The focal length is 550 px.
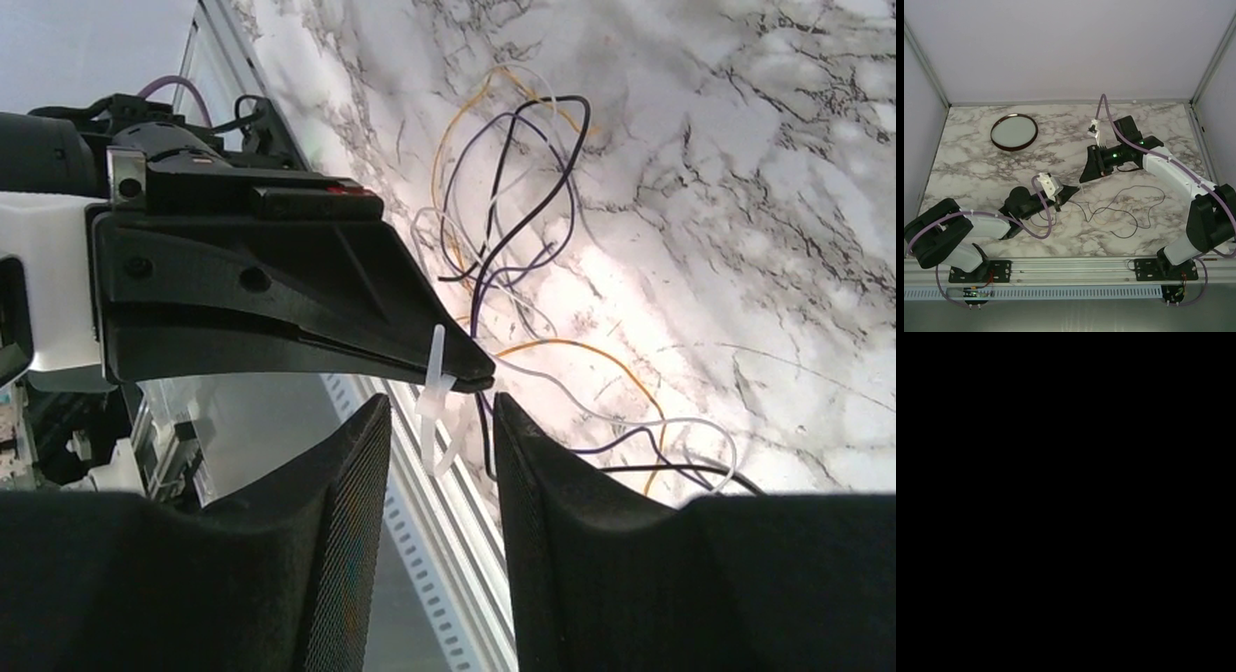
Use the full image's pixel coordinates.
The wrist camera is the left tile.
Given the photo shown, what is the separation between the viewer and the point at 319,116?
1.593ft

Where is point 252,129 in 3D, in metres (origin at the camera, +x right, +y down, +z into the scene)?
(-0.198, -0.209, 0.547)

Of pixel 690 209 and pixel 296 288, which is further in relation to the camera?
pixel 690 209

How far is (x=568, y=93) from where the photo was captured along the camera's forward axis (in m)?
0.305

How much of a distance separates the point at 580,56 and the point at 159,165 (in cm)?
22.6

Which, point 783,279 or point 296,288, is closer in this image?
point 296,288

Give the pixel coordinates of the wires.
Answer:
(573, 196)

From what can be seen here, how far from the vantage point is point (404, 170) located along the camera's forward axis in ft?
1.346

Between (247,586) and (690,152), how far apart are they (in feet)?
0.899

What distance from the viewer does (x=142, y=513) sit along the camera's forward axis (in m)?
0.034

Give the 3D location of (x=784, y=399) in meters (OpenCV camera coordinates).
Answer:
(0.149, 0.027, 0.244)

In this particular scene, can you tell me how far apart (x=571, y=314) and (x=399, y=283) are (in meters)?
0.149

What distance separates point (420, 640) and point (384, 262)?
0.379 m

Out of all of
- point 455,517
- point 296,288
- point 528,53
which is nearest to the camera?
point 296,288

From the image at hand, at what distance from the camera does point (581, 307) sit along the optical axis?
314 mm

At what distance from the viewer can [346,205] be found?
0.674 ft

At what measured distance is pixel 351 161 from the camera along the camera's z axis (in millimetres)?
458

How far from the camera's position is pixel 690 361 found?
27.3 centimetres
